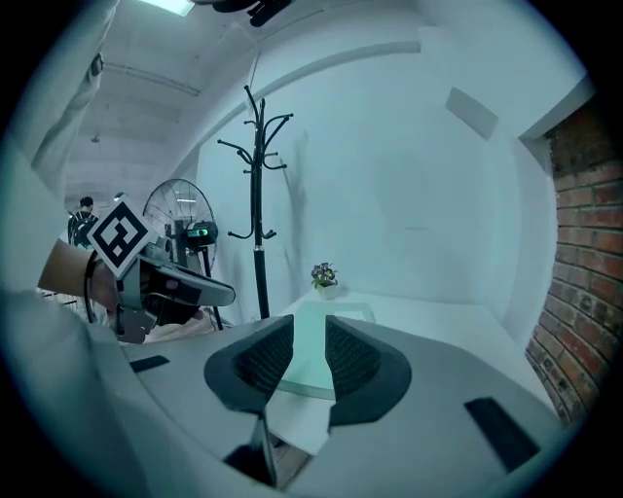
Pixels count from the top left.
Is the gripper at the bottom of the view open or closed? The gripper is open.
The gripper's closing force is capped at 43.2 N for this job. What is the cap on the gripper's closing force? 43.2 N
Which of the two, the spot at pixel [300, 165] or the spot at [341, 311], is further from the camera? the spot at pixel [300, 165]
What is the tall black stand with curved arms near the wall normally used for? Hanging coats and hats
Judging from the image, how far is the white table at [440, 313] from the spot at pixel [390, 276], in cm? about 24.6 centimetres
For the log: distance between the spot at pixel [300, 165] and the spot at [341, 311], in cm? about 73.4 centimetres
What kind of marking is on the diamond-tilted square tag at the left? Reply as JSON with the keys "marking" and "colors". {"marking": "square fiducial-style code pattern", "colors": ["black", "white"]}
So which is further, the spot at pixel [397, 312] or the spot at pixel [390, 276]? the spot at pixel [390, 276]
